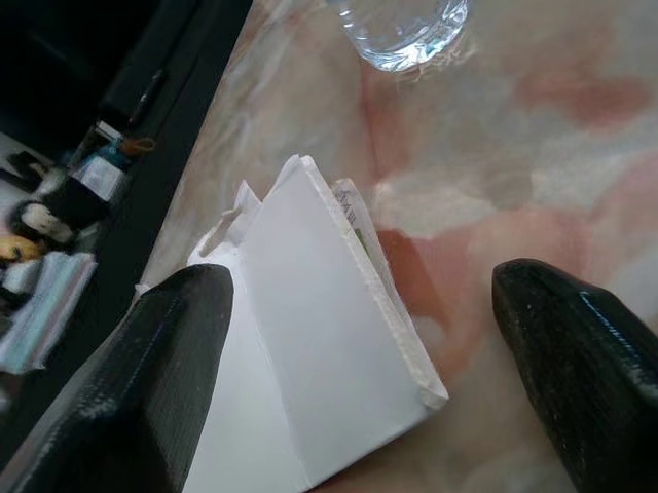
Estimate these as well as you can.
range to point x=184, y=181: 29.5cm
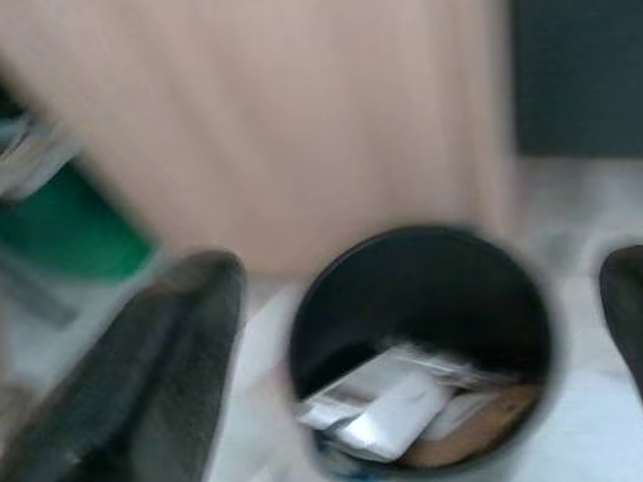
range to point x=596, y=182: 87.5cm
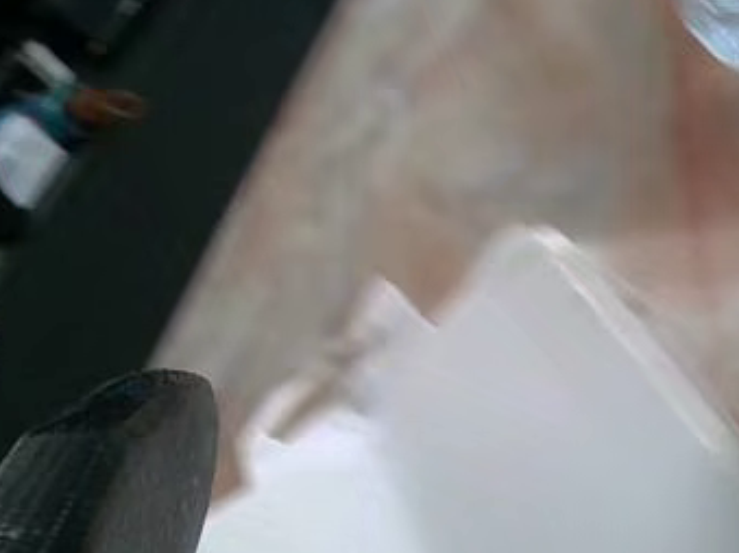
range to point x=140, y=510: 7.7cm
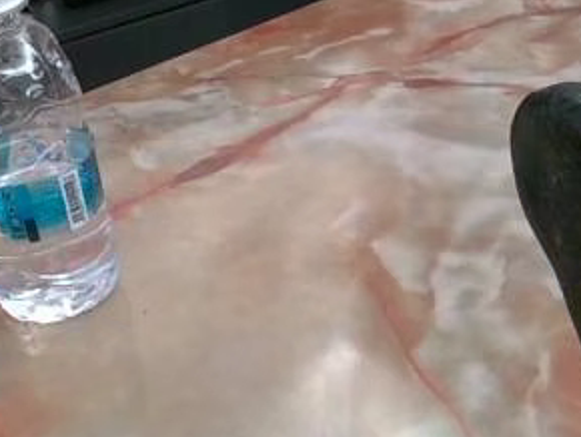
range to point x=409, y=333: 29.3cm
